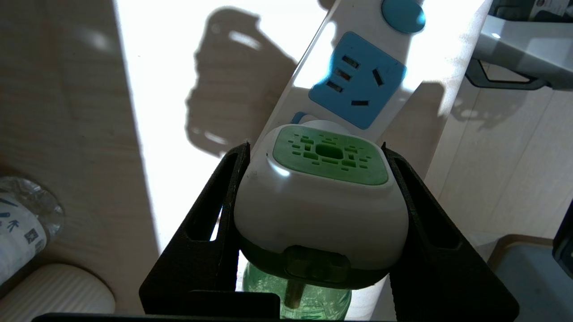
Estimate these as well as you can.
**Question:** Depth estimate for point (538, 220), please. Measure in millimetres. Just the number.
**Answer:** 1122

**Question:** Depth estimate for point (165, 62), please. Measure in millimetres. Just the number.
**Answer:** 179

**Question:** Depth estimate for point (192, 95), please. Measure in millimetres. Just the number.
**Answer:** 188

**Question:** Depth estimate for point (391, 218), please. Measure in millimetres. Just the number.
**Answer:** 80

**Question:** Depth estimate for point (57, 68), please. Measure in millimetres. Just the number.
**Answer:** 193

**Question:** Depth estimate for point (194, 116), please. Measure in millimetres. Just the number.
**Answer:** 195

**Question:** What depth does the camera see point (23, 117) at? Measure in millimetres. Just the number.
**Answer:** 216

